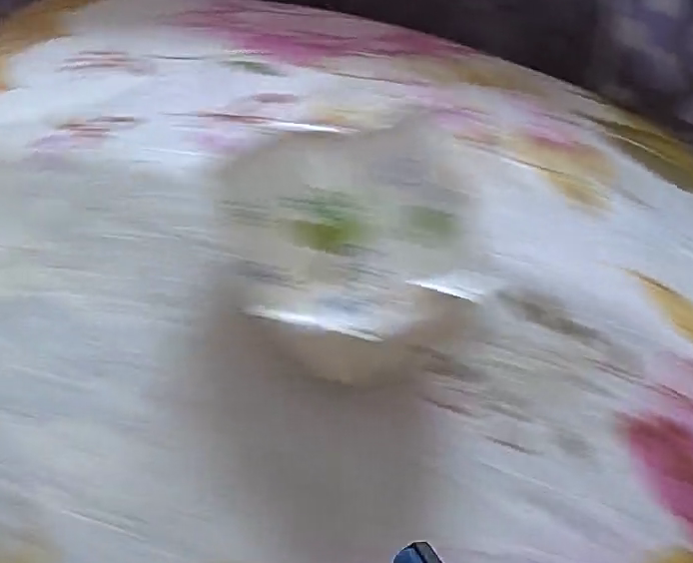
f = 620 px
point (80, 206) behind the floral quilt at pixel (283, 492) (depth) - 5.3 centimeters
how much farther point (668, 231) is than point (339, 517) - 9.8 centimeters
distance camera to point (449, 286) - 17.7 centimeters
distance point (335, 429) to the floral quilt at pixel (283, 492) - 2.6 centimeters
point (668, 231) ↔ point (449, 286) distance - 15.9 centimeters
